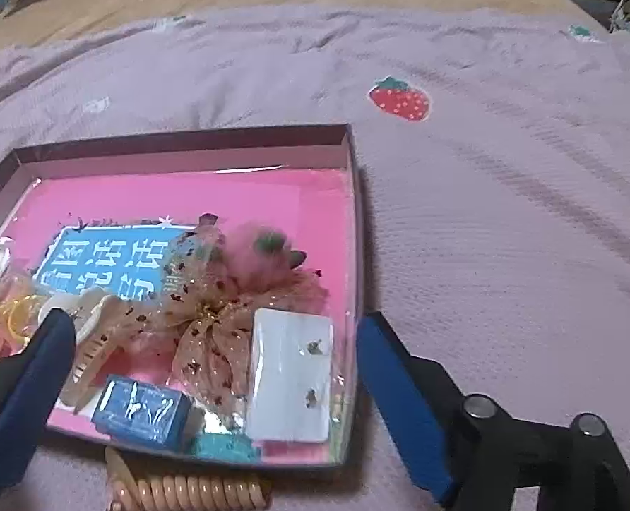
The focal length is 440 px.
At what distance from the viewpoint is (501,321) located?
0.749 ft

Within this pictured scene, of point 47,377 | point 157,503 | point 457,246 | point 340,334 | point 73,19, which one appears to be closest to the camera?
point 47,377

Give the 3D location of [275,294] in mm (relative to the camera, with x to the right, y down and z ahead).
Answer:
(-20, 20, 220)

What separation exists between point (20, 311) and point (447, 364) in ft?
0.843

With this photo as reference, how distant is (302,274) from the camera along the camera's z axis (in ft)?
0.807

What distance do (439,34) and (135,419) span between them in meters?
0.497

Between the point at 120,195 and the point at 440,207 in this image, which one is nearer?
the point at 440,207

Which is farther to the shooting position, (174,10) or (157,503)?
(174,10)

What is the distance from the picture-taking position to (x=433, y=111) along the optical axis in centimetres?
35.3

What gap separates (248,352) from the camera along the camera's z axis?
200mm

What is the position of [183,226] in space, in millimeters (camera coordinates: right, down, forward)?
(-90, -20, 289)

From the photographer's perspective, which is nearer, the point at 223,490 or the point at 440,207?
the point at 223,490

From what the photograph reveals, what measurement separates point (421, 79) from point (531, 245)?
0.211 m

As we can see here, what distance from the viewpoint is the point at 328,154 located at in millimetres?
313

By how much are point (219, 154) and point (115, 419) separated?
0.692 feet

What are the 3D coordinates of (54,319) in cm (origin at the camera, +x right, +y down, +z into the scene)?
(-6.9, 1.9, 10.2)

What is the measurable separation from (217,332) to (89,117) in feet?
1.013

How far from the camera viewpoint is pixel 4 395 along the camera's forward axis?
0.072 m

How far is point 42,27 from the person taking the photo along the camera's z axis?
0.704 m

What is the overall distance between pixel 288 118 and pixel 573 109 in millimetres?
279

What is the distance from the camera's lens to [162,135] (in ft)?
1.020

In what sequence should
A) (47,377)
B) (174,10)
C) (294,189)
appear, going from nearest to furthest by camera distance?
(47,377), (294,189), (174,10)

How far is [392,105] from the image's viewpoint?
0.363m
